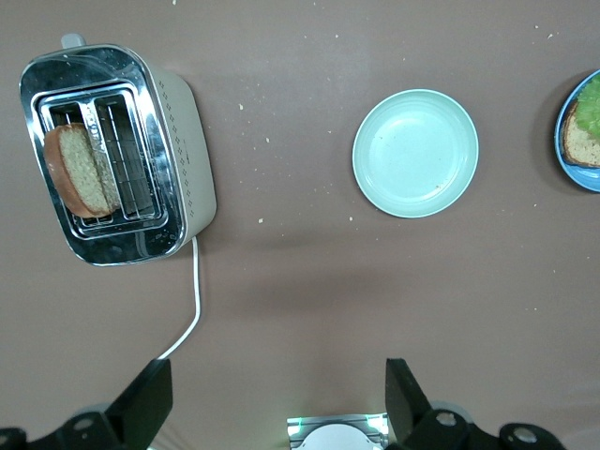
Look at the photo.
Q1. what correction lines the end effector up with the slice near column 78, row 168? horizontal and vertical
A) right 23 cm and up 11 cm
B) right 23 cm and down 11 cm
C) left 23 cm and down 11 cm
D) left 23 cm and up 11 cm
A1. D

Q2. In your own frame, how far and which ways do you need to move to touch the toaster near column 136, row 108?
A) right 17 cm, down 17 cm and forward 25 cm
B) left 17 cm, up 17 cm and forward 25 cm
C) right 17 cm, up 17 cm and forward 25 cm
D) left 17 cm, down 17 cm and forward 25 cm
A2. B

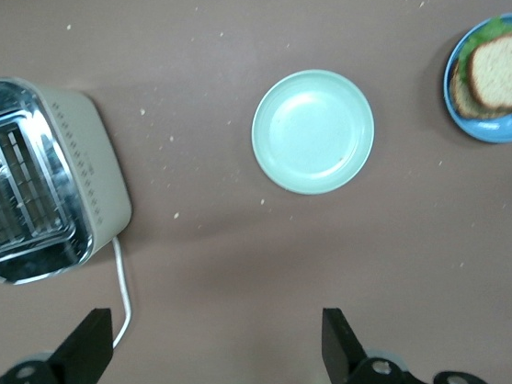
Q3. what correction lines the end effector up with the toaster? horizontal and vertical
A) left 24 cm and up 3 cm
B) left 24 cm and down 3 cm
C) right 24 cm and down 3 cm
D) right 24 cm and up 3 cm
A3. A

